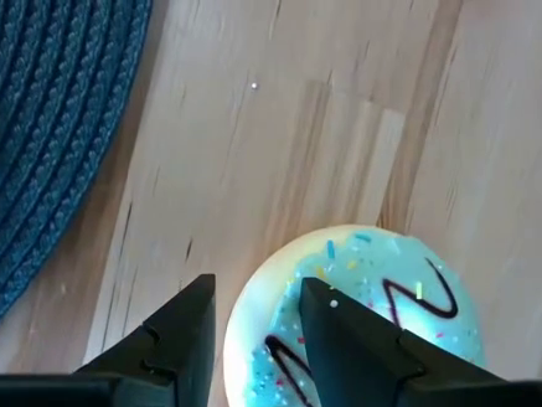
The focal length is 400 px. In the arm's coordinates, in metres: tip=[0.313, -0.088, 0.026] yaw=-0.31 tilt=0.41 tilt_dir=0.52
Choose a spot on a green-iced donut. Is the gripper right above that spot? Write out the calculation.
Green-iced donut: pixel (408, 276)
Where the gripper would land: (265, 297)
Gap right in the image ≈ 0.041 m
Gap up in the image ≈ 0.005 m
Image right, in the arm's axes = (cos(yaw), sin(yaw)) = (cos(-0.31), sin(-0.31)) = (0.952, -0.305)
Image up, in the arm's axes = (-sin(yaw), cos(yaw)) = (0.305, 0.952)
Move = gap right × image right + gap up × image up = 0.041 × (0.952, -0.305) + 0.005 × (0.305, 0.952) = (0.041, -0.008) m
Goal = tip + move = (0.313, -0.088) + (0.041, -0.008) = (0.354, -0.096) m
Length of the move = √(0.041² + (-0.008)²) = 0.042 m
Lined up (within 0.02 m)? 0.042 ≥ 0.02, so no
